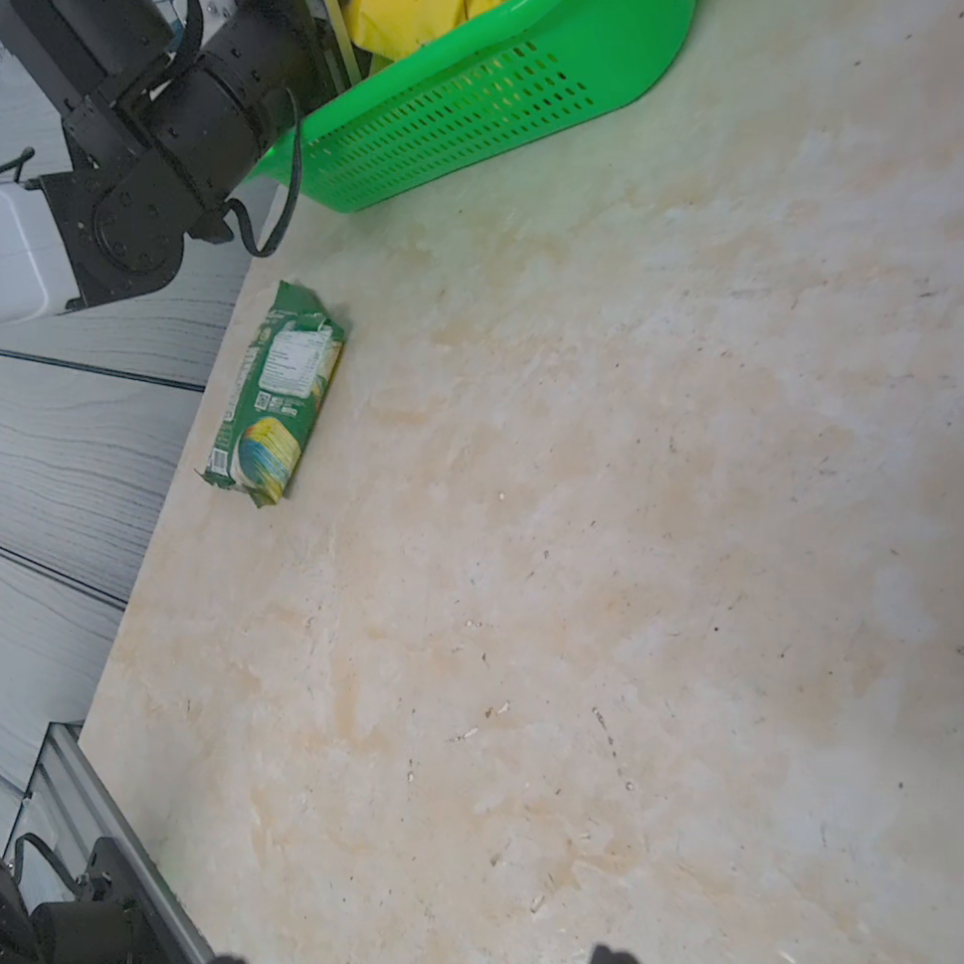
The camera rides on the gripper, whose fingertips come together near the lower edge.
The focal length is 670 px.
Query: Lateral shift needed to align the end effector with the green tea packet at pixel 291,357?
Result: Roughly 0.103 meters to the left for the green tea packet at pixel 291,357.
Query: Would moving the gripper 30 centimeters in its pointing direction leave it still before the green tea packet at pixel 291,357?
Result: Yes
